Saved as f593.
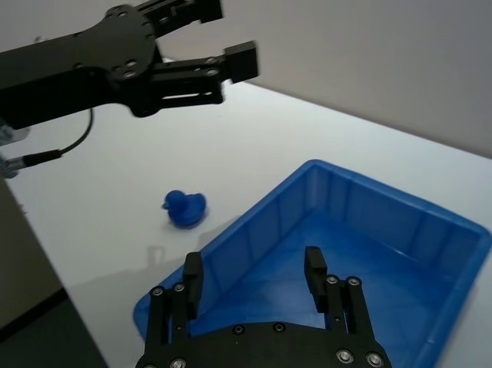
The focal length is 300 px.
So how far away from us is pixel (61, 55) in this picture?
About 0.167 meters.
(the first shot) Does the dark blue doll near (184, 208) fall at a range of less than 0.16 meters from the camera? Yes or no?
No.
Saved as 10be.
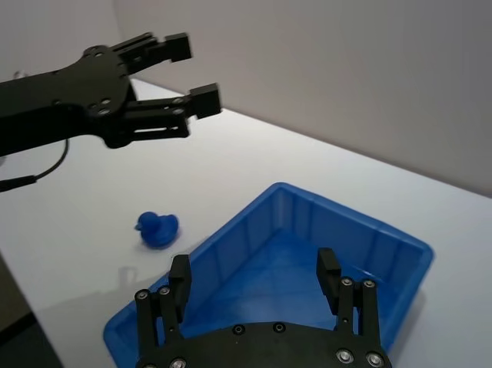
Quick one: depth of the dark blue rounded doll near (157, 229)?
About 0.382 meters.
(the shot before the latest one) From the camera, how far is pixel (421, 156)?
About 0.430 meters.
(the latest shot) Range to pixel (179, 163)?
About 0.546 meters.
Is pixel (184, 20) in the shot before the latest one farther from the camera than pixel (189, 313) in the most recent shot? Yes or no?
No.
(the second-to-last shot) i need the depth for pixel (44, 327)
About 0.947 meters.
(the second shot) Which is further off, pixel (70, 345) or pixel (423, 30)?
Pixel (423, 30).
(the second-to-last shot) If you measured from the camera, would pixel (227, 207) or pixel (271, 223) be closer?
Pixel (271, 223).
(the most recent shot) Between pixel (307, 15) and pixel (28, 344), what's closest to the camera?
Pixel (307, 15).
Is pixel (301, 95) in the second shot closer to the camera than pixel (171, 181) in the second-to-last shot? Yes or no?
No.
